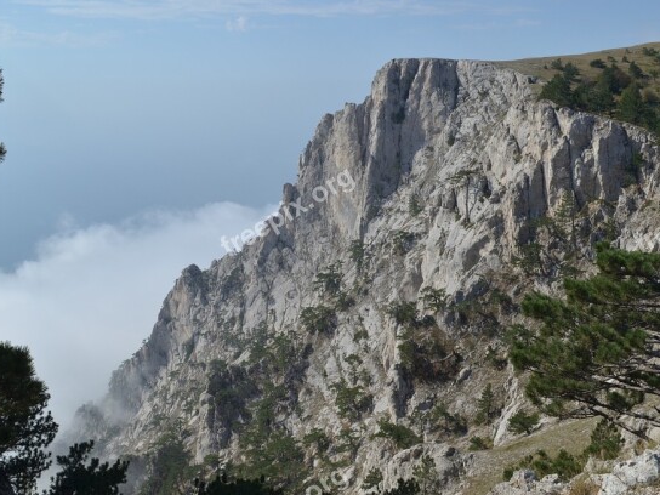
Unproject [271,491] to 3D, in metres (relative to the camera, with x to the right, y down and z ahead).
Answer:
(-2.36, 9.80, 26.54)

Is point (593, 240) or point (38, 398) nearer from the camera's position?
point (38, 398)

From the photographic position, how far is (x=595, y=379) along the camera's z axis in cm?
2015

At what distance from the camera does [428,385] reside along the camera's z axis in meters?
78.7

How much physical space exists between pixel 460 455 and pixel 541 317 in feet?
103

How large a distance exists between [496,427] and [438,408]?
10.9 meters

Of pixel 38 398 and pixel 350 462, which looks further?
pixel 350 462

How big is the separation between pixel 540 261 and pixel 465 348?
13564 millimetres

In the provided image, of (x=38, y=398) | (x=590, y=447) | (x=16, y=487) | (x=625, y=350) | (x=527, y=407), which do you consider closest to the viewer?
(x=38, y=398)

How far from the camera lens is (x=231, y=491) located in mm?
25077

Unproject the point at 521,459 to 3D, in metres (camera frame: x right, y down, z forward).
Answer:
(11.94, 13.24, 41.71)

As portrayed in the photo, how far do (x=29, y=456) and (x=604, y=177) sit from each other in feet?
226

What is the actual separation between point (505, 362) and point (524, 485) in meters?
55.6

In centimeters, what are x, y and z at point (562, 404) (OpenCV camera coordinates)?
(727, 492, 2092)

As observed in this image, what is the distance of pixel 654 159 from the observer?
73.4 m

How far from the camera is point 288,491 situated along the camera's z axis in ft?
238

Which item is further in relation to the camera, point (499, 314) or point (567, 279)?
point (499, 314)

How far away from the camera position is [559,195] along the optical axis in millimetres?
80259

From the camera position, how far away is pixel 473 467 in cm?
4650

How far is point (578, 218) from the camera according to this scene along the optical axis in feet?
256

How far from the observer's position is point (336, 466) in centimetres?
7694

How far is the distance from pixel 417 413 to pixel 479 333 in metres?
12.6

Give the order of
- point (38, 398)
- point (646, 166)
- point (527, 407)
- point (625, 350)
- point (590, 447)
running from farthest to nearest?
point (646, 166)
point (527, 407)
point (590, 447)
point (625, 350)
point (38, 398)
